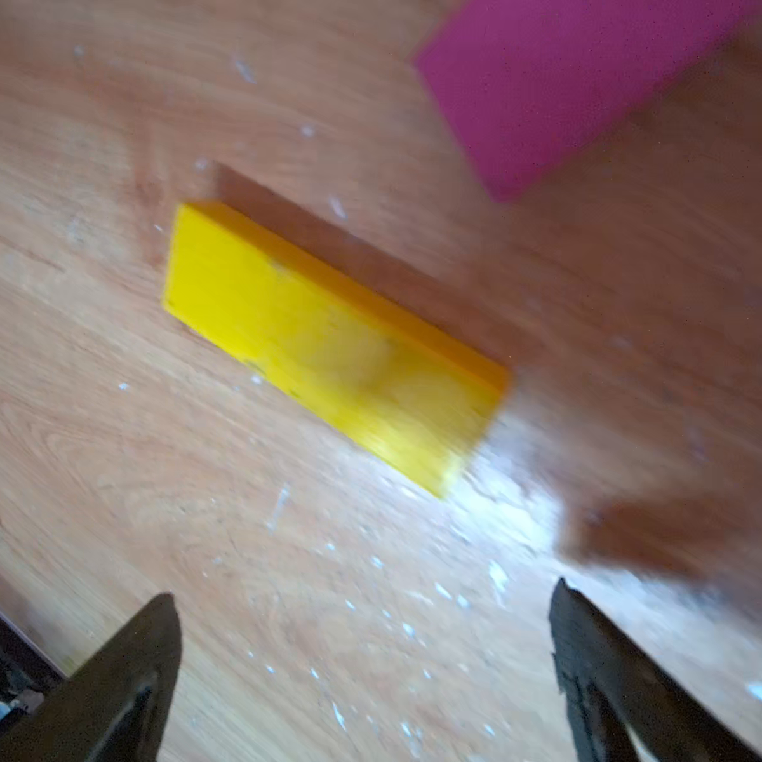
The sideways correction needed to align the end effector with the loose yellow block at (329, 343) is 0.009 m left.
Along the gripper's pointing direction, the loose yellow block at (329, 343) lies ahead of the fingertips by 0.028 m.
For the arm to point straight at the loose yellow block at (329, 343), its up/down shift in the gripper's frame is 0.050 m up.
